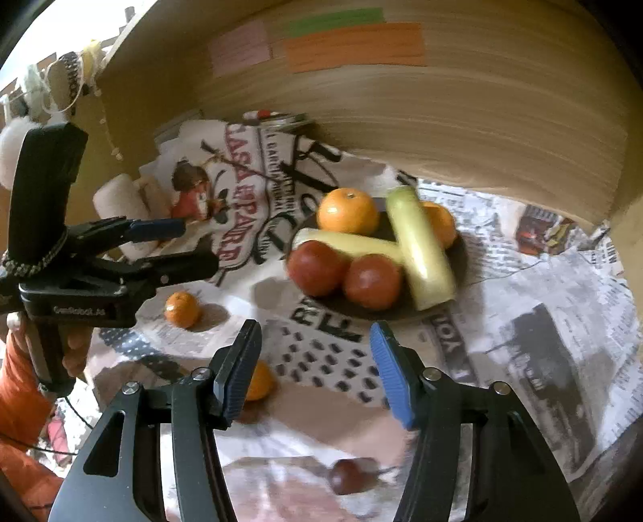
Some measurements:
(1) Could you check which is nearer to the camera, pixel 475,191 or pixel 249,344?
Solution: Pixel 249,344.
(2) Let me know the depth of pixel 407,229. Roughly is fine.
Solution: 191 mm.
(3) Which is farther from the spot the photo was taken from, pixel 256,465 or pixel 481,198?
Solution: Pixel 481,198.
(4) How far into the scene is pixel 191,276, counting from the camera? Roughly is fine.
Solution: 136 mm.
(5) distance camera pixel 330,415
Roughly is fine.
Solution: 153 mm.
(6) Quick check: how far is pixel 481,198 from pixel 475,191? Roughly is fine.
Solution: 15 mm.
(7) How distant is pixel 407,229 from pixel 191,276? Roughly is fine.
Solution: 163 mm.
